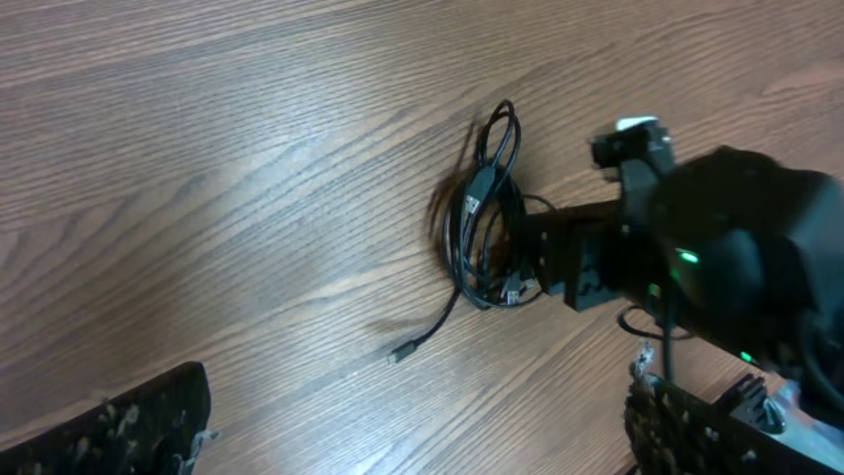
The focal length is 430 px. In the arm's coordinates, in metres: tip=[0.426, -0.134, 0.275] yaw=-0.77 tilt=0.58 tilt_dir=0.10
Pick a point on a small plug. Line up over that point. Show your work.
Small plug: pixel (402, 351)
Spot straight below the gripper: (289, 272)
Offset right in the image ≈ 0.101 m
Offset up in the image ≈ -0.077 m
Image right, in the arm's axes = (cos(yaw), sin(yaw)) = (cos(-0.77), sin(-0.77)) = (0.718, -0.696)
Image up, in the arm's axes = (-sin(yaw), cos(yaw)) = (0.696, 0.718)
Move = offset right × image right + offset up × image up = 0.101 × (0.718, -0.696) + (-0.077) × (0.696, 0.718) = (0.019, -0.126) m
New position = tip + move = (0.426, -0.134) + (0.019, -0.126) = (0.445, -0.260) m
Length of the move = √(0.019² + (-0.126)²) = 0.127 m
Lined up already (within 0.02 m)? 0.127 ≥ 0.02, so no
